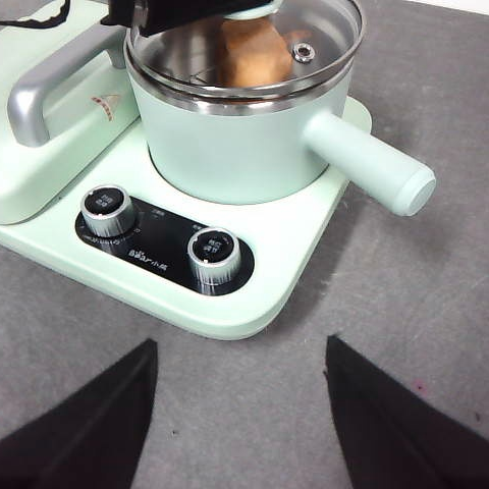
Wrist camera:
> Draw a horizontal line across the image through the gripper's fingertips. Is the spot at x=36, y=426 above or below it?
below
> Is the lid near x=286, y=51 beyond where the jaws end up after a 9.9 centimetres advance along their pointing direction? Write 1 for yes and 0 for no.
1
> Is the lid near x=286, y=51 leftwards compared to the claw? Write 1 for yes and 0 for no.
0
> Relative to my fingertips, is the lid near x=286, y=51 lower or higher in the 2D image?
higher
